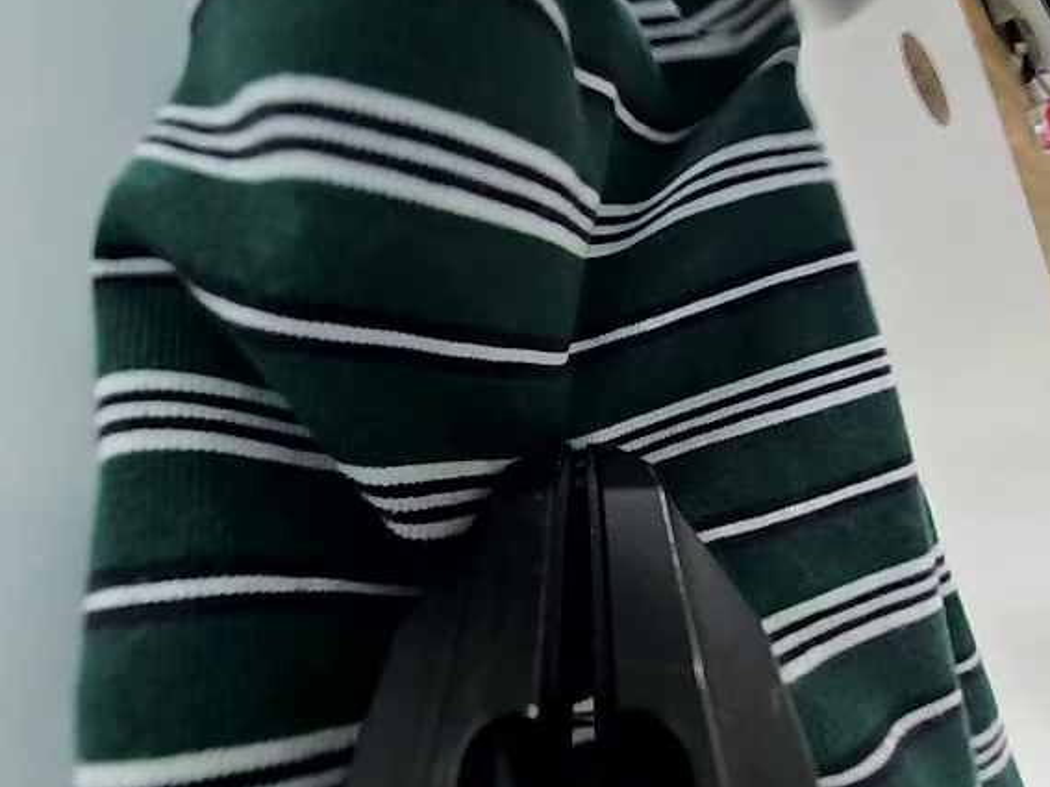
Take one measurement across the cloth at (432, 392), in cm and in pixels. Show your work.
True span ~ 12.9 cm
Endpoints: (97, 392), (893, 392)
Span in the image = 893 - 97 = 796 px
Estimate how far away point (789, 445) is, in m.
0.11
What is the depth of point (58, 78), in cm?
7.6
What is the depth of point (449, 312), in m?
0.07
